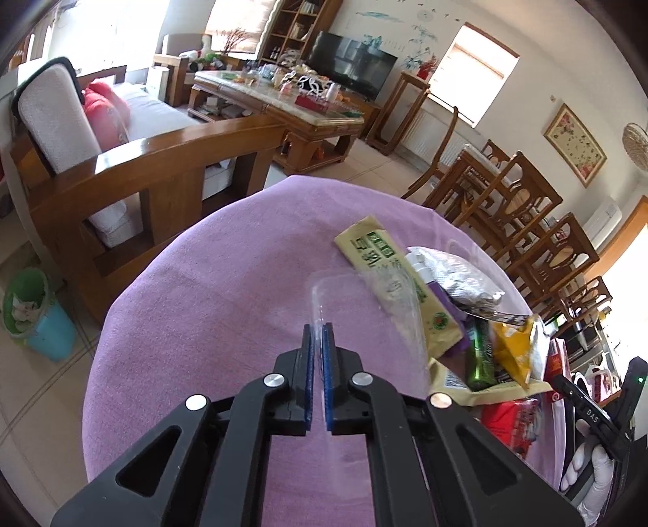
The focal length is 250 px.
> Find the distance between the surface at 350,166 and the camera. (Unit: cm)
215.5 cm.
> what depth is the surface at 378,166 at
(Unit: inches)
96.9 in.
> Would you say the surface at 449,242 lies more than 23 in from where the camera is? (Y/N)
N.
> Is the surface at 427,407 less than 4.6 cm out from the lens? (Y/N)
N.
